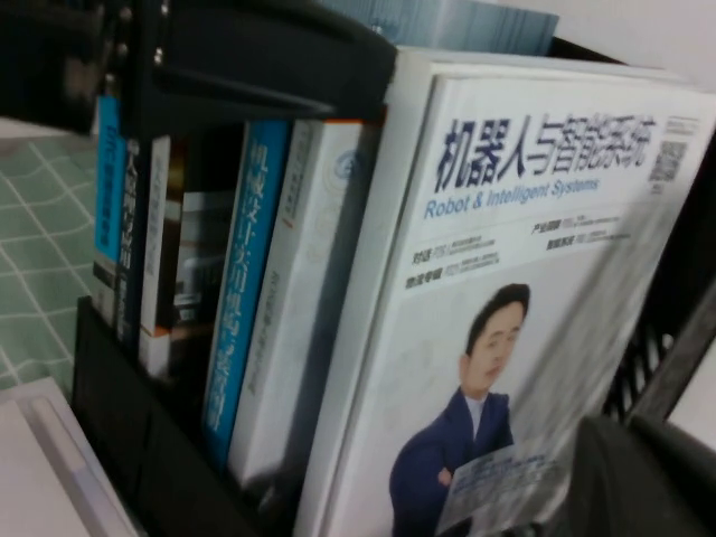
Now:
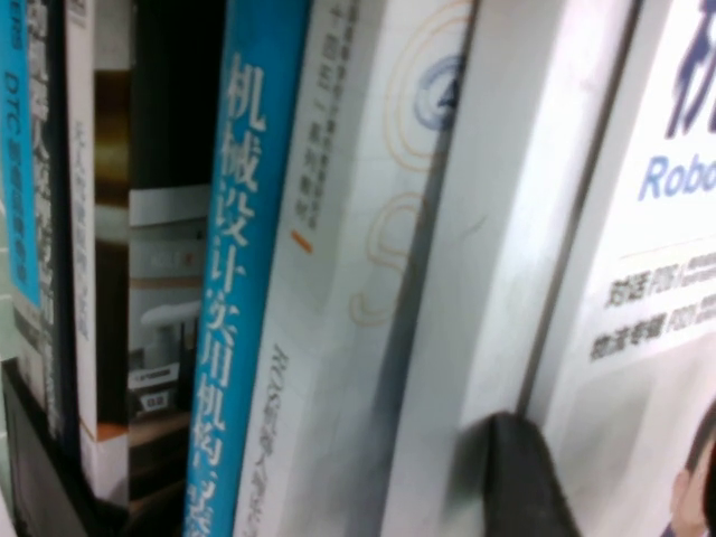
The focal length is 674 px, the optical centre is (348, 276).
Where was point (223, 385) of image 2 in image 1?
[241, 292]
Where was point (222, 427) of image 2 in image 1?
[239, 314]
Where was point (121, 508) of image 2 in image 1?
[163, 381]
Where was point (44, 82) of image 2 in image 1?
[138, 144]
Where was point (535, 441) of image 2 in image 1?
on the gripper
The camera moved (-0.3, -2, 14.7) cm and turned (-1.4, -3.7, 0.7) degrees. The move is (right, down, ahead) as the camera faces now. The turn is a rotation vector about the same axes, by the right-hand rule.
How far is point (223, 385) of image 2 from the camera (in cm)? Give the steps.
Match in image 1: (241, 292)
Lens distortion: small
Corrected for the turn = (241, 292) rotated by (1.4, 3.7, -0.7) degrees = (285, 276)
Disparity in y = 276 - 385 = -109 px
Pixels from centre = 276 - 276 = 0 px
Depth = (focal length * move down - pixels from centre * move ahead) / disparity = (674 * (-2) - 0 * 14.7) / (-109) = (-1348 - 0) / (-109) = -1348 / (-109) = 12.4 cm
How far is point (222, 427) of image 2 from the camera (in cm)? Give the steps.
Match in image 1: (239, 314)
Lens distortion: small
Corrected for the turn = (239, 314) rotated by (1.4, 3.7, -0.7) degrees = (284, 298)
Disparity in y = 298 - 427 = -129 px
Pixels from centre = 298 - 276 = 22 px
Depth = (focal length * move down - pixels from centre * move ahead) / disparity = (674 * (-2) - 22 * 14.7) / (-129) = (-1348 - 323.4) / (-129) = -1671.4 / (-129) = 13.0 cm
